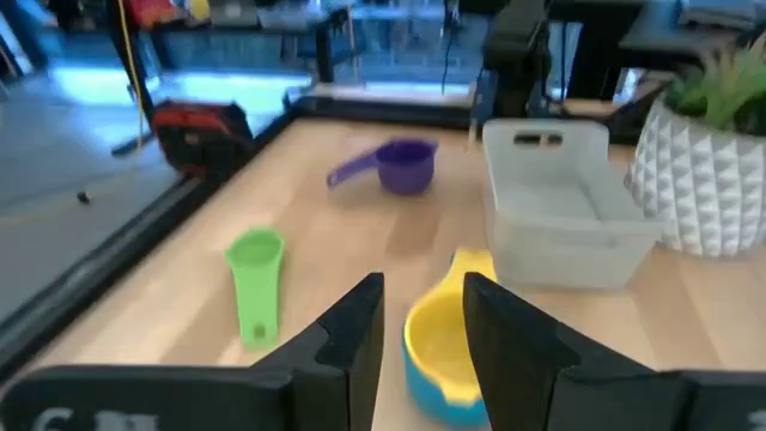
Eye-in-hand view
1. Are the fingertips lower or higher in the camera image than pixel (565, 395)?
Higher.
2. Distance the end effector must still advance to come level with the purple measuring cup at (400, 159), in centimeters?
Roughly 40.8 centimeters.
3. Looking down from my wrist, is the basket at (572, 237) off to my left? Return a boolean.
false
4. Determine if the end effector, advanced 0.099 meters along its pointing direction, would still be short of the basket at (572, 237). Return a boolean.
true
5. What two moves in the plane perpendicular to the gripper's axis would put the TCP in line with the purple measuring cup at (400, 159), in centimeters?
0.7 centimeters to the right, then 4.5 centimeters down.
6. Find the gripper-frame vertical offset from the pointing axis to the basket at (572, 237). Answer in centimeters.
6.5 centimeters down.
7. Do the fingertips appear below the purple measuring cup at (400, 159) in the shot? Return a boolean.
True.
